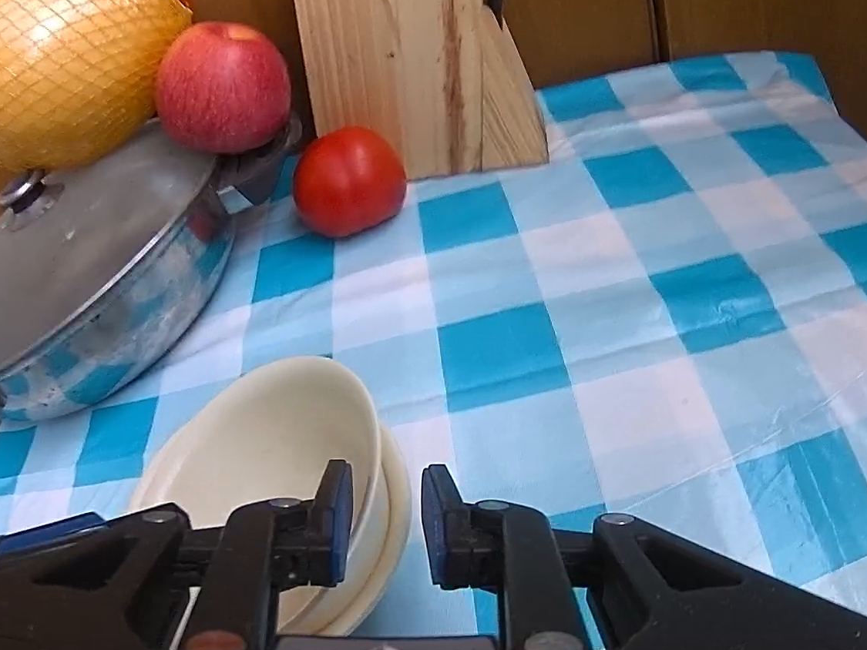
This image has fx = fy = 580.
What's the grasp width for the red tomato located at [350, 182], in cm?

It measures about 6.9 centimetres.

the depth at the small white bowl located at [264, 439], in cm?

Approximately 18.8 centimetres.

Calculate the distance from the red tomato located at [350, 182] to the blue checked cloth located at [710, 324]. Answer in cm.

Straight line: 21.2 centimetres.

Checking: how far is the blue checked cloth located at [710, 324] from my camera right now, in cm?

About 23.8 centimetres.

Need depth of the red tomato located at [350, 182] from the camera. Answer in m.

Close to 0.327 metres.

